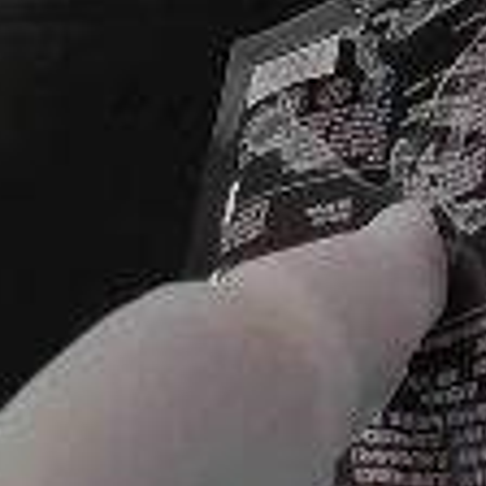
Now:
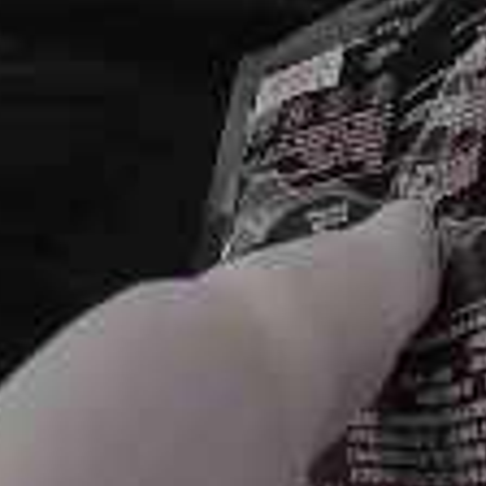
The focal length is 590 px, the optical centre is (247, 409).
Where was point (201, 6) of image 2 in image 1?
out of view
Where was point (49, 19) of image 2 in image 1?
out of view
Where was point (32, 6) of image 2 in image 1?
out of view
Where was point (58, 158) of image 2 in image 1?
[166, 58]
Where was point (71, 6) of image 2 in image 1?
out of view
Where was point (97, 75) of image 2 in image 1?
out of view
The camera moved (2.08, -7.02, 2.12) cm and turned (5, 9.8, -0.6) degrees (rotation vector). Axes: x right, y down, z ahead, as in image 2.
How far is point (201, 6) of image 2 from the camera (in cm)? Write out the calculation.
Same point in image 1: out of view, so can't triangulate
Estimated depth ≈ 107.5 cm
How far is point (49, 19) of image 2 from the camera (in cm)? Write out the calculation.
Same point in image 1: out of view, so can't triangulate
Estimated depth ≈ 111.2 cm
